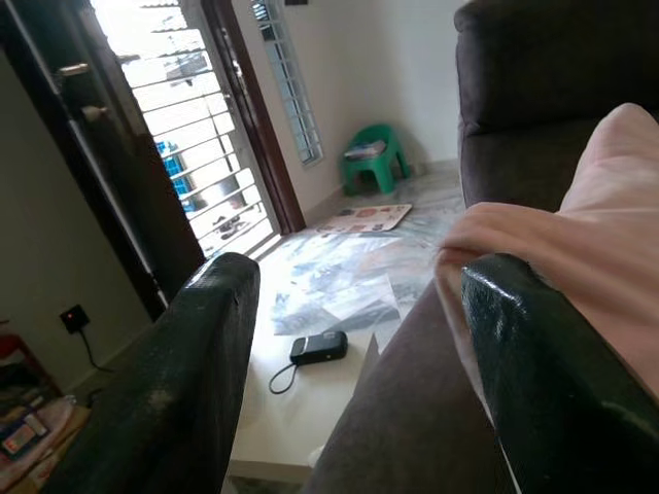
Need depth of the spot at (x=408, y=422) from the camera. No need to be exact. 39 centimetres
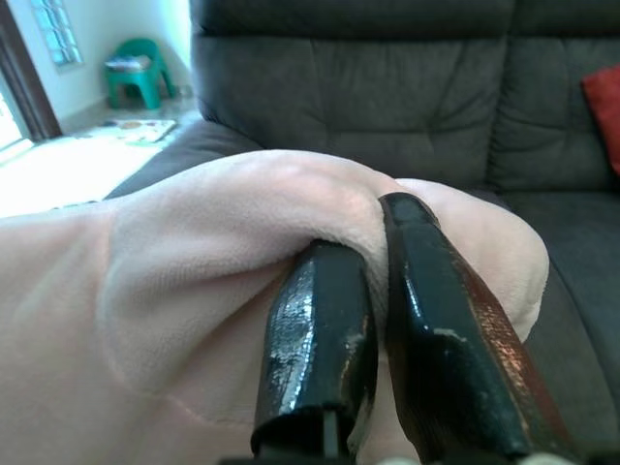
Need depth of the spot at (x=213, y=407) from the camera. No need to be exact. 9 centimetres
